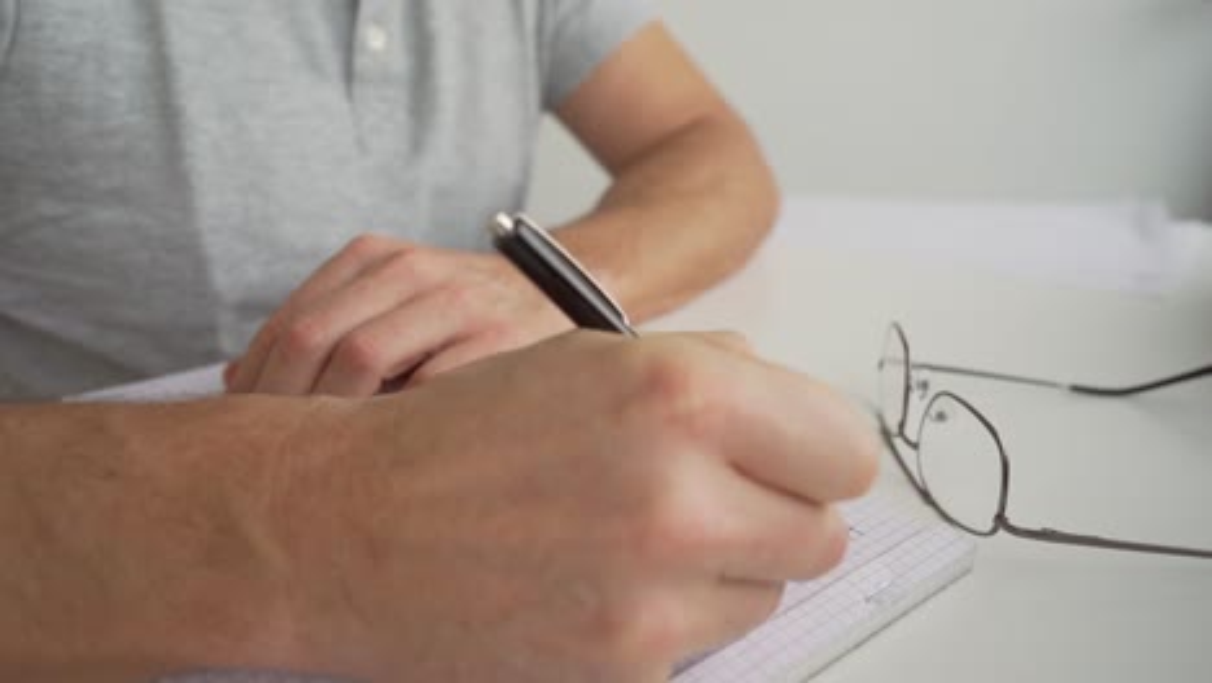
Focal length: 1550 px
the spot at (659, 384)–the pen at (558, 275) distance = 8 centimetres
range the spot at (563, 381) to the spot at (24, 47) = 46 centimetres
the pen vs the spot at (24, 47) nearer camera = The pen
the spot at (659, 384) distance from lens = 51 centimetres
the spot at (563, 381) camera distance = 52 centimetres
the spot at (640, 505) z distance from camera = 50 centimetres
